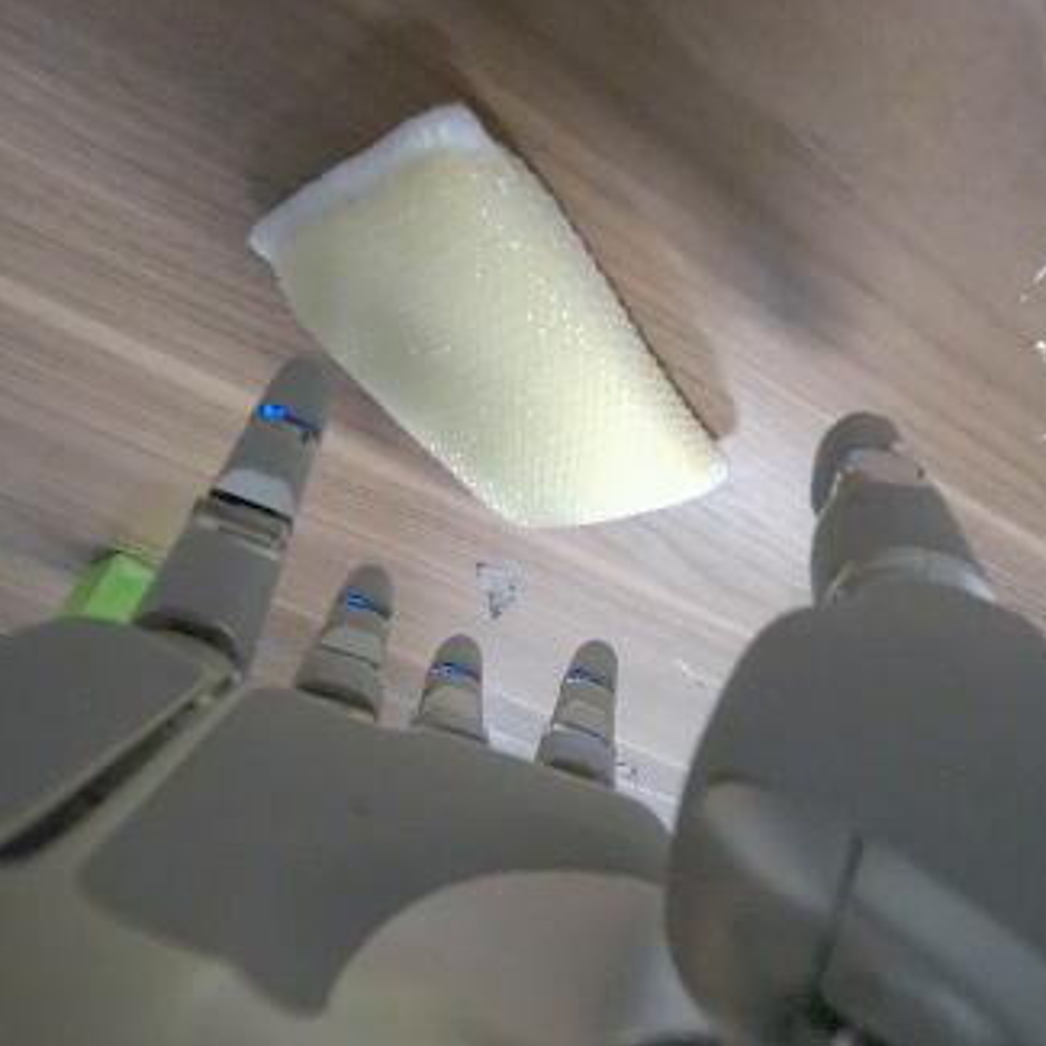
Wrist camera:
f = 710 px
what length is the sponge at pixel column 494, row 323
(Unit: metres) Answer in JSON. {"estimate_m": 0.099}
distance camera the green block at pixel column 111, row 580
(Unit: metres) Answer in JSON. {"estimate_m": 0.367}
